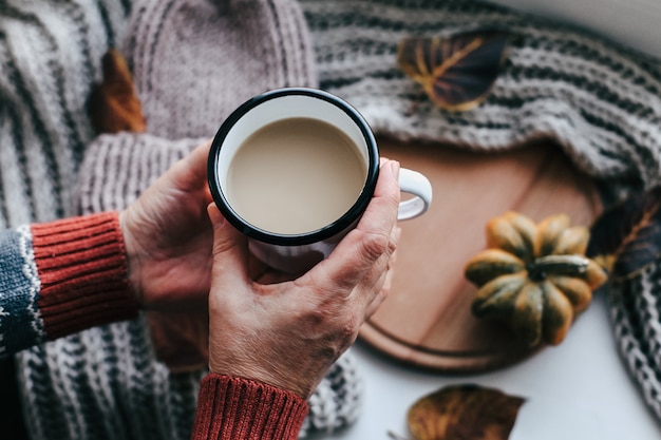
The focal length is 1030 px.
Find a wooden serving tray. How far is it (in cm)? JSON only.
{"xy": [457, 238], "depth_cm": 68.4}
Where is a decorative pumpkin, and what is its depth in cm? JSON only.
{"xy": [533, 275], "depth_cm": 64.9}
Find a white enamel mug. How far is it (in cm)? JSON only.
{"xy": [336, 229], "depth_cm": 50.2}
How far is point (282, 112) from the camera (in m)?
0.539
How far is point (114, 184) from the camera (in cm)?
69.1
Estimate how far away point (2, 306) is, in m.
0.599
